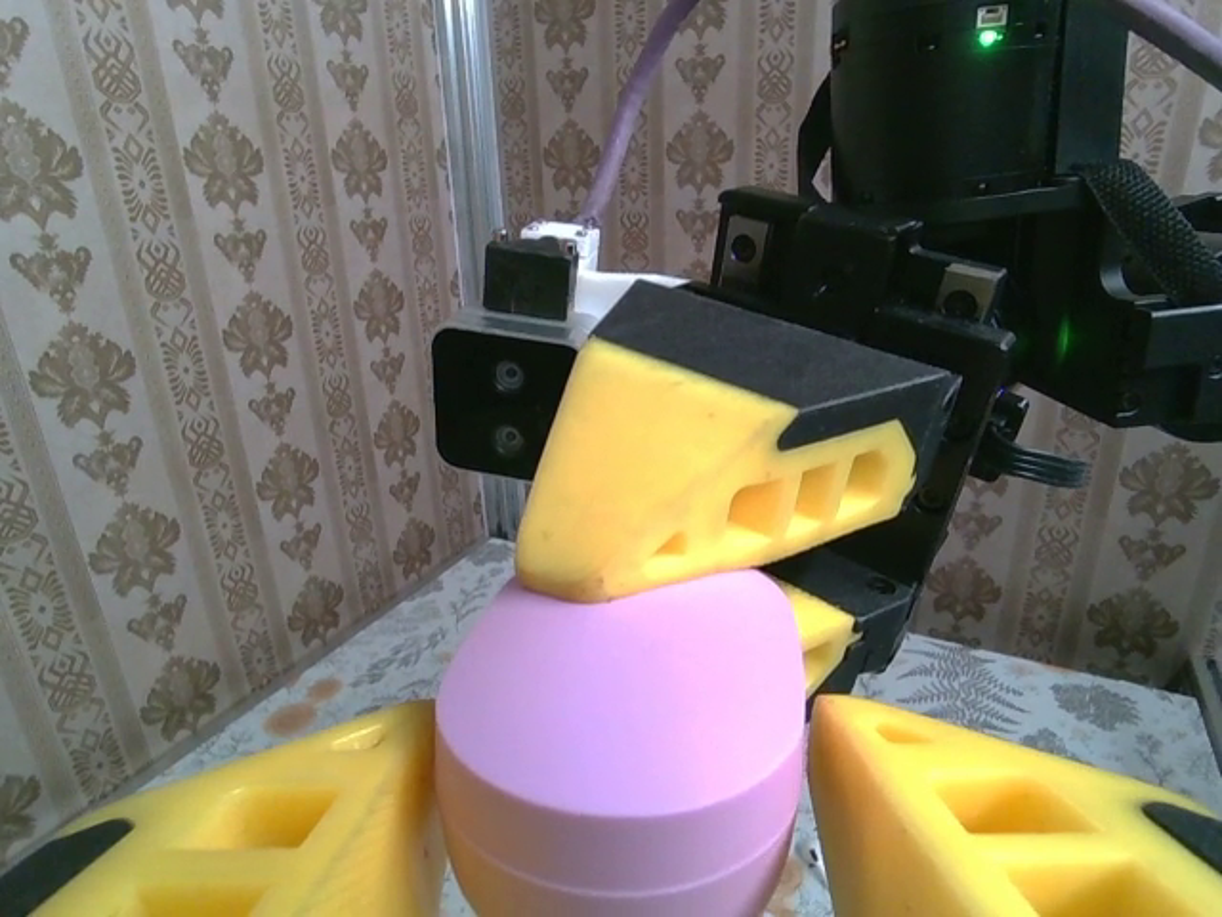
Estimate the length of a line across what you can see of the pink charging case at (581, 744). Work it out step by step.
Physical size: about 3.6 cm
Opposite edges: (438, 744), (802, 744)
Size in pixels = 802 - 438 = 364 px
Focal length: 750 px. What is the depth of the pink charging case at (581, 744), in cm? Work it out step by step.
Distance = focal length * physical size / size in pixels = 750 * 3.6 / 364 = 7.4 cm
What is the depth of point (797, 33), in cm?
63.7
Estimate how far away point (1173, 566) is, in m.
0.631
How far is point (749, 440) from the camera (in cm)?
9.5
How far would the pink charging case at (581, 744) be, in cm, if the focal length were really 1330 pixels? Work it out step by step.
Distance = focal length * physical size / size in pixels = 1330 * 3.6 / 364 = 13.2 cm
